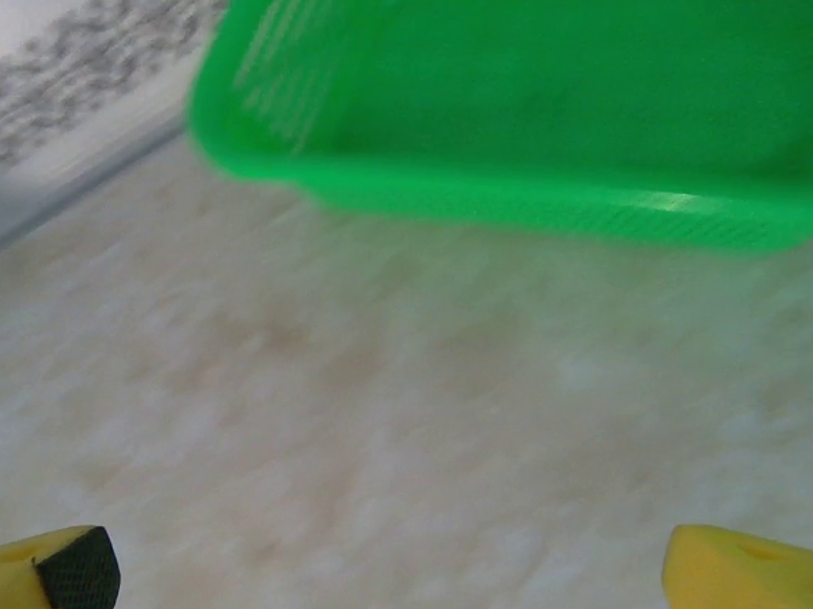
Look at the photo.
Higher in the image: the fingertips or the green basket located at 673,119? The green basket located at 673,119.
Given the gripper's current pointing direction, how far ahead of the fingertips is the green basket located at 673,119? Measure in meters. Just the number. 0.281
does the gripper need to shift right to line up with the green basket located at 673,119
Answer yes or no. Yes.
